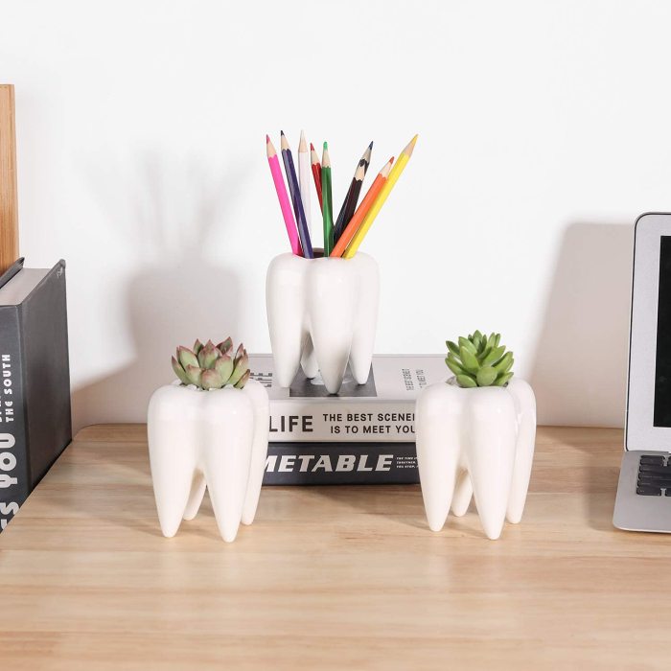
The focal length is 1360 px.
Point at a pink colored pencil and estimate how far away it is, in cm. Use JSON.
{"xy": [283, 197], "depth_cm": 101.0}
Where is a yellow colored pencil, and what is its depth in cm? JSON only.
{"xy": [380, 199], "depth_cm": 99.6}
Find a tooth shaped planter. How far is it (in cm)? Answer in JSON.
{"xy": [207, 452], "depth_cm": 90.8}
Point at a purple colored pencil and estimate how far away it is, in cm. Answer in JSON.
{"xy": [296, 197], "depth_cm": 101.1}
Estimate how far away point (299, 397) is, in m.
1.000
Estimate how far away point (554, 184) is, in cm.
113.4
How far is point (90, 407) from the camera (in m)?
1.176
